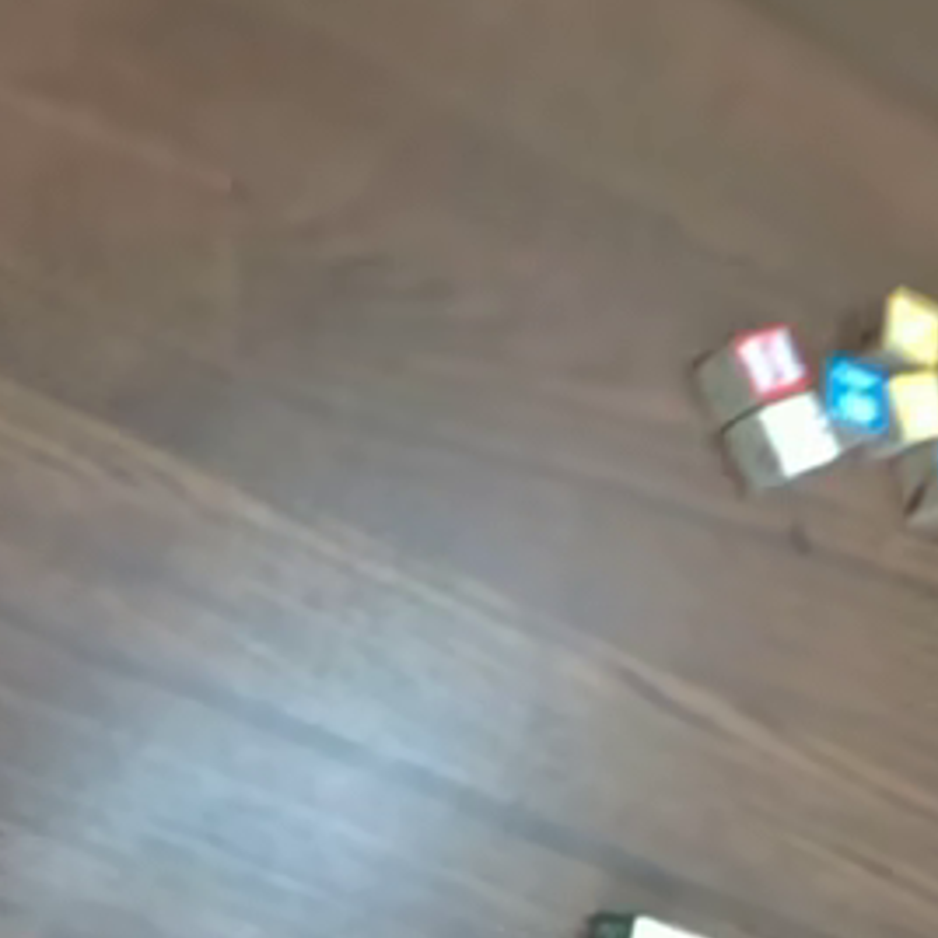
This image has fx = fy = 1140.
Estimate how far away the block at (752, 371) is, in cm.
48.9
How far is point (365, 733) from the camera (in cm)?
40.6
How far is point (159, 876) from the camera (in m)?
0.366
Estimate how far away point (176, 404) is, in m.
0.423
